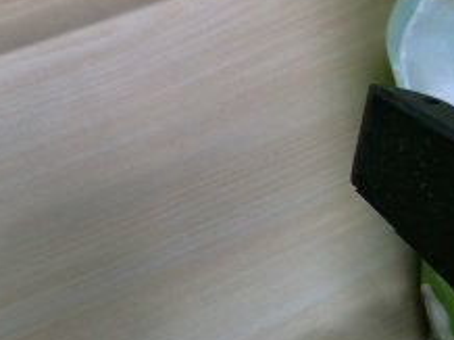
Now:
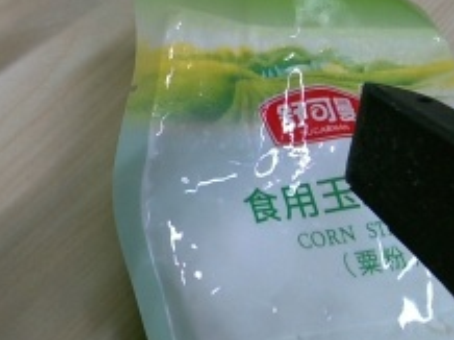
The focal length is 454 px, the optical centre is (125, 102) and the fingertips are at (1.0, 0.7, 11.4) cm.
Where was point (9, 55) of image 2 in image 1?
out of view
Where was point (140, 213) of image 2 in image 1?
[400, 51]
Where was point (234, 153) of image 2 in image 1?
out of view
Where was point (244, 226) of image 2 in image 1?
out of view
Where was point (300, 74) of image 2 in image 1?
out of view
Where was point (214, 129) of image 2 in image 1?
out of view
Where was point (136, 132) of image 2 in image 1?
out of view
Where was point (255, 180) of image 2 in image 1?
out of view
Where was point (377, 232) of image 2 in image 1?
out of view
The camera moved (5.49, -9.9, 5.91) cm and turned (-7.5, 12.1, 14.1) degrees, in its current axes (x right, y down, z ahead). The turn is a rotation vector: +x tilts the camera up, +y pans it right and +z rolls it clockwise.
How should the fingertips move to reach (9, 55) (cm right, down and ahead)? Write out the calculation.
Match in image 1: out of view, so can't triangulate
Depth by eye ≈ 15.9 cm
Right of the camera = (x − centre x) × depth / focal length = (9 − 125) × 15.9 / 454 = -4.1 cm
Down from the camera = (y − centre y) × depth / focal length = (55 − 102) × 15.9 / 454 = -1.6 cm
Offset = (right, down, depth) − fingertips = (-4.1, -1.6, 15.9) − (1.0, 0.7, 11.4) = (-5.1, -2.3, 4.5) cm
If I closed now, would that point be between the fingertips? no
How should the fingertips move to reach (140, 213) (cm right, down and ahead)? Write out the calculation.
Match in image 1: (400, 51)
Lens distortion: small
With the camera's turn undone = (400, 51) rotated by (7.5, -12.1, -14.1) degrees = (264, -53)
Shift in y = -53 − 213 = -266 px
Pixels from centre = -53 − 102 = -155 px
Depth = (focal length × move down − pixels from centre × move ahead) / shift = (454 × (-9.9) − (-155) × 5.91) / (-266) = (-4494.6 − (-916.05)) / (-266) = -3578.55 / (-266) = 13.5 cm
Right of the camera = (x − centre x) × depth / focal length = (140 − 125) × 13.5 / 454 = 0.4 cm
Down from the camera = (y − centre y) × depth / focal length = (213 − 102) × 13.5 / 454 = 3.3 cm
Offset = (right, down, depth) − fingertips = (0.4, 3.3, 13.5) − (1.0, 0.7, 11.4) = (-0.6, 2.6, 2.1) cm
If I closed now, would that point be between the fingertips? no
